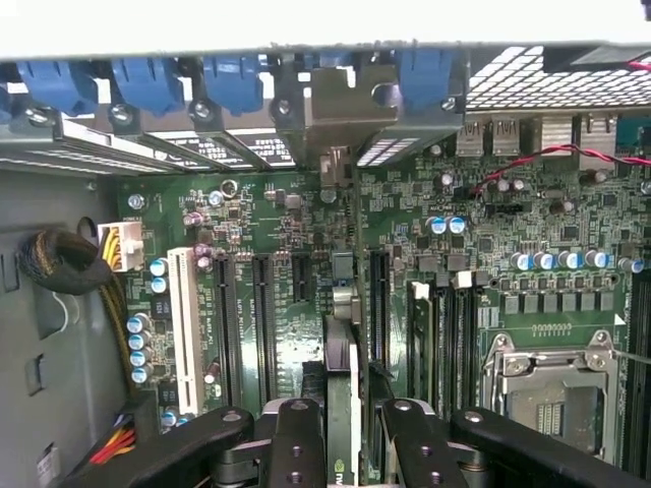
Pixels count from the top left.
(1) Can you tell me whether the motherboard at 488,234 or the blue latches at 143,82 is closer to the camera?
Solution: blue latches
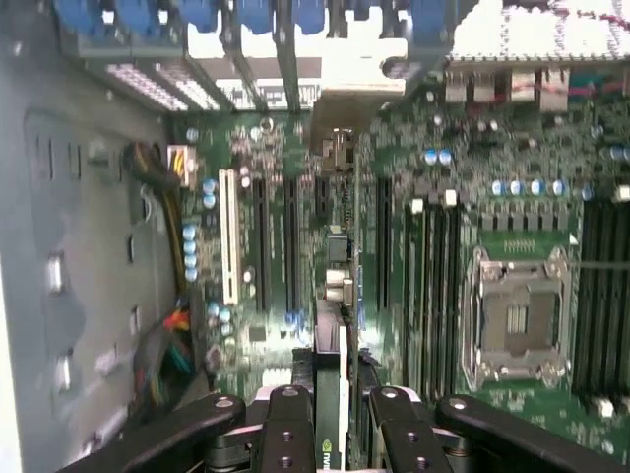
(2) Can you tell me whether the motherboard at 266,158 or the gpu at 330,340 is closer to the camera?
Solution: gpu
